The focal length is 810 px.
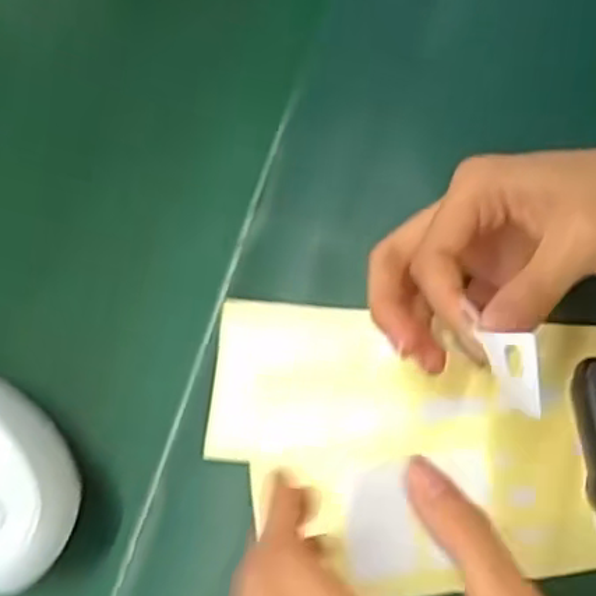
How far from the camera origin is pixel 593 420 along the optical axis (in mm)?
307

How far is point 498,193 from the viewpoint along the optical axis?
0.295m

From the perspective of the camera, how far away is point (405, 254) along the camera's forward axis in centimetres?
32.0

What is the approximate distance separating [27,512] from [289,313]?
13.1 cm

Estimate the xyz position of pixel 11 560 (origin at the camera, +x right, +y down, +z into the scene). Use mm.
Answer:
(-109, 103, 333)

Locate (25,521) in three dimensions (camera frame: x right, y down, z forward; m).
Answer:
(-0.105, 0.088, 0.335)

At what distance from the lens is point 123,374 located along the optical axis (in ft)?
3.465

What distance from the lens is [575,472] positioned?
32.4cm

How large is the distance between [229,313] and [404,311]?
9.5 centimetres

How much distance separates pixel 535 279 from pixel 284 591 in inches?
5.31

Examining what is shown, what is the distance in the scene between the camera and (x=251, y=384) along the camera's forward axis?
363mm

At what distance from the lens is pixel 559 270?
0.277m

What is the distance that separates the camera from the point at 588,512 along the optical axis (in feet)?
1.043

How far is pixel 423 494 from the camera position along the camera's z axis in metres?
0.242

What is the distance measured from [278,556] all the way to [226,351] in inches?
5.40

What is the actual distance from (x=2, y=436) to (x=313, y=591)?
17.5cm

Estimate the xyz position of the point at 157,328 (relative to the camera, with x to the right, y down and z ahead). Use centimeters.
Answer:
(-17.6, 4.2, 108.4)
